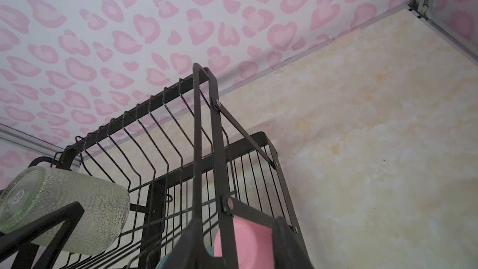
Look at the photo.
Query: If the arm on the image's right takes whichever of the two is further right, which does it take, the pink tumbler at (254, 248) or the frosted teal tumbler at (43, 189)?
1: the frosted teal tumbler
2: the pink tumbler
Result: 2
Query: Seen from the camera, does reaching the frosted teal tumbler at (43, 189) from its right put the hand between the pink tumbler at (254, 248) and the frosted teal tumbler at (43, 189)?
1: no
2: yes
Result: 2
